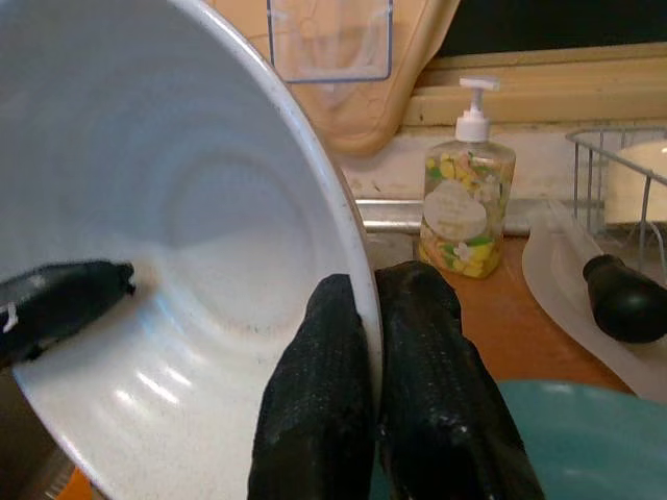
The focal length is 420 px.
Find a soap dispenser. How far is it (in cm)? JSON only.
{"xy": [469, 169], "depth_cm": 38.3}
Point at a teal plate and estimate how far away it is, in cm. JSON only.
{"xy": [596, 442], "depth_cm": 22.8}
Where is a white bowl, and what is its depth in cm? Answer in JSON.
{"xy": [158, 150], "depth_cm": 14.9}
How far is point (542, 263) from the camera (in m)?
0.406
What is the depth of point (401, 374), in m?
0.063
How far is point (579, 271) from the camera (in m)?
0.374
